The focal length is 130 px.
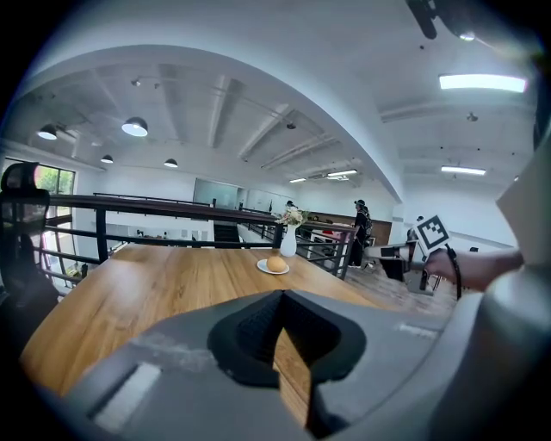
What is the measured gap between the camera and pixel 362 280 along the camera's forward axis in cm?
228.6

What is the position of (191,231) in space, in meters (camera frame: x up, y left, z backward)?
(-0.338, 3.373, -4.525)

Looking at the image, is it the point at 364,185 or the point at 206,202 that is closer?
the point at 364,185

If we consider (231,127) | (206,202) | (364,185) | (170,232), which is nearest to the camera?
(231,127)

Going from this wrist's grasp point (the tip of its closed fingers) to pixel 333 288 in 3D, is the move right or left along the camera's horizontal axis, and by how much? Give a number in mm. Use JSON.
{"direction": "right", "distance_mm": 224}

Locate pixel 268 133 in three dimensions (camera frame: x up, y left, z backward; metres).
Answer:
(2.760, 0.305, -3.570)

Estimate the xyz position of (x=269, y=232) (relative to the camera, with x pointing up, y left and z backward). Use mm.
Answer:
(-296, 251, -4001)

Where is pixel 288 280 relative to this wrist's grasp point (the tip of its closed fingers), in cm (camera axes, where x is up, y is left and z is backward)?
(-18.6, -3.7, -40.0)

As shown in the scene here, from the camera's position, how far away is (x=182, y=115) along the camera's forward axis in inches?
108.91

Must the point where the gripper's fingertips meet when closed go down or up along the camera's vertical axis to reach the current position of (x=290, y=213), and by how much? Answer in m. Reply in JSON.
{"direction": "up", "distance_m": 0.108}

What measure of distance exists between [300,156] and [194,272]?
16.268 feet

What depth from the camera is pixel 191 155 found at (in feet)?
14.74

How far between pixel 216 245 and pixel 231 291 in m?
0.53

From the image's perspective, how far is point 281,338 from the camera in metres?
0.23

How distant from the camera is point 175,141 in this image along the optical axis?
4008 millimetres

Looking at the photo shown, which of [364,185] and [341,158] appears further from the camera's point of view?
[364,185]

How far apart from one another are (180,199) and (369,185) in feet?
25.29

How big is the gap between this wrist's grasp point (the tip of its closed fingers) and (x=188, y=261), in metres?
0.57

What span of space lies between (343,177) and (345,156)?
0.80m

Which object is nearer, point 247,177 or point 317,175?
point 317,175

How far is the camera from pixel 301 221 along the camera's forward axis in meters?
0.77

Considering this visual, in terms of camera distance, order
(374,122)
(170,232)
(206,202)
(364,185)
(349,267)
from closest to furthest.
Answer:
(374,122), (349,267), (170,232), (364,185), (206,202)

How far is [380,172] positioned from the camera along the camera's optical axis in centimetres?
204.0

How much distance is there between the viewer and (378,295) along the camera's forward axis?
5.535 ft

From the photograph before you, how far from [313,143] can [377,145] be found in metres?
1.93

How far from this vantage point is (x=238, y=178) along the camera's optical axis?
222.01 inches

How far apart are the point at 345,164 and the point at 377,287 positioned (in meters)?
3.99
